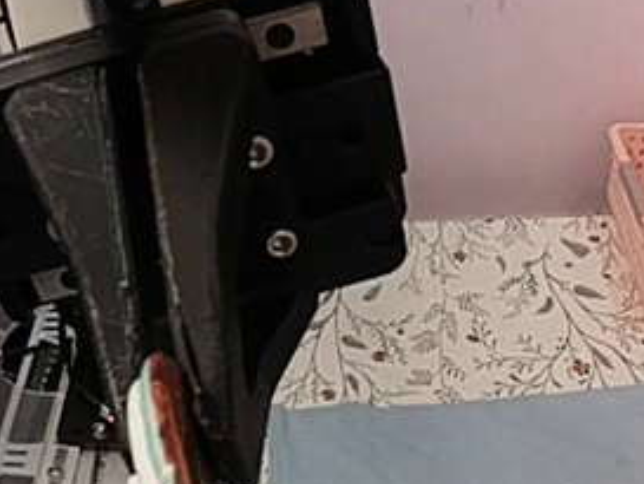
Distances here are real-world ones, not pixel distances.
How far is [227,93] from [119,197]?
2.6 cm

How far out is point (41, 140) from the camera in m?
0.131

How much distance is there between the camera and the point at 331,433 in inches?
23.20

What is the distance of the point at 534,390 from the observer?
2.010 ft

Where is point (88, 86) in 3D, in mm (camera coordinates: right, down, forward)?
(-41, -27, 137)

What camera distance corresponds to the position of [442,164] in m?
0.803

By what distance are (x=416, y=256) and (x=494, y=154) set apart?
0.476 ft

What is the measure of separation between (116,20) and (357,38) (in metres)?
0.051

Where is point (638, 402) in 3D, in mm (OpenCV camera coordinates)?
(249, 130, 598)

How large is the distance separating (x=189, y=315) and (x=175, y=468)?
0.114ft

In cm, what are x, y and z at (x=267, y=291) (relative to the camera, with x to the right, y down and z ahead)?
(-1.1, 1.0, 16.1)

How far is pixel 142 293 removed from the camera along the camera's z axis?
114mm

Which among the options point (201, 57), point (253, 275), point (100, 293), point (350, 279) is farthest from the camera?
point (350, 279)

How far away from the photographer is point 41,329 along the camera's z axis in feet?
2.177

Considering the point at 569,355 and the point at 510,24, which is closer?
the point at 569,355

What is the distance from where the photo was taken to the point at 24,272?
0.566 feet

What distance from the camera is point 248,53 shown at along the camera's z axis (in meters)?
0.139

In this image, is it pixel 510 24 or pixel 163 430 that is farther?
pixel 510 24

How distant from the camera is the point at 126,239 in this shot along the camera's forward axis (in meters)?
0.118

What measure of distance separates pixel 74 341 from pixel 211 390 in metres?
0.583

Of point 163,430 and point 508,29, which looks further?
point 508,29

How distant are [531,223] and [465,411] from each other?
0.805 ft

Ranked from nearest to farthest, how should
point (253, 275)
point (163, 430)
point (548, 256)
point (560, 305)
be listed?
point (163, 430) < point (253, 275) < point (560, 305) < point (548, 256)
